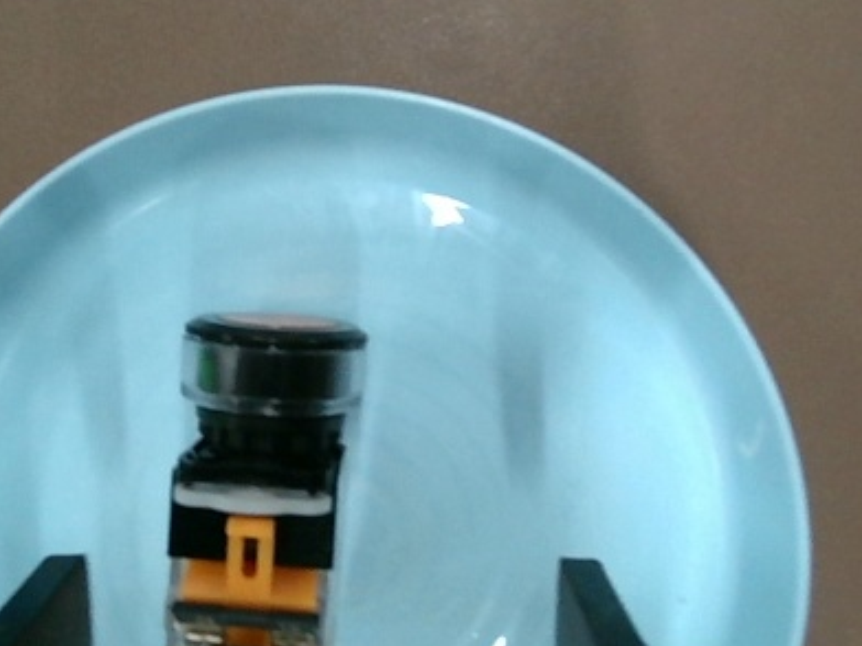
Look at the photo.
**lateral offset of the orange switch @ <256, 480> from the gripper fingers in meters?**
Left: 0.011 metres.

**Estimate how far the pale blue plate @ <634, 411> sits to the left or right of the gripper tips.
a) left: 0.063 metres
b) right: 0.063 metres**
b

**From where this photo was taken, how far away is the pale blue plate @ <634, 411>?
a) 0.121 metres
b) 0.176 metres**
b

